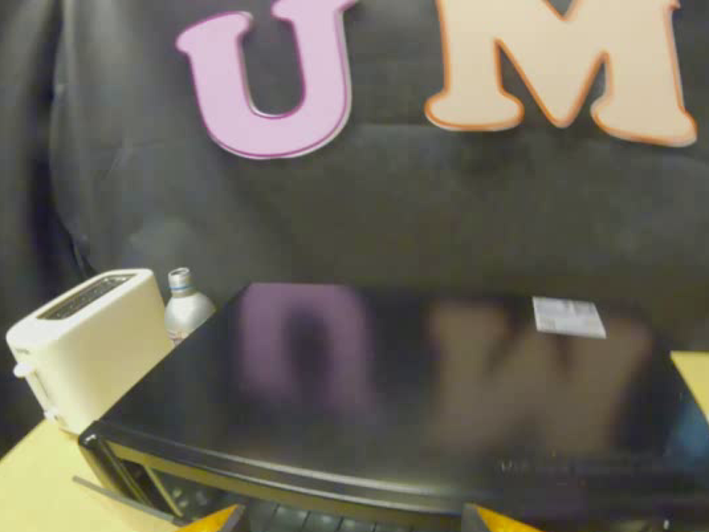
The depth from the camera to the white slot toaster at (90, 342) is 0.444 metres.
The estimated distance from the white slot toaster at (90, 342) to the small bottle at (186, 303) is 0.134 metres.
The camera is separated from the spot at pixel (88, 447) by 0.178 metres.
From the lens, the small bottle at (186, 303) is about 0.474 metres away.
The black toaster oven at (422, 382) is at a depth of 0.214 metres.
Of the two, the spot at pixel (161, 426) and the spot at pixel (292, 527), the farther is the spot at pixel (292, 527).
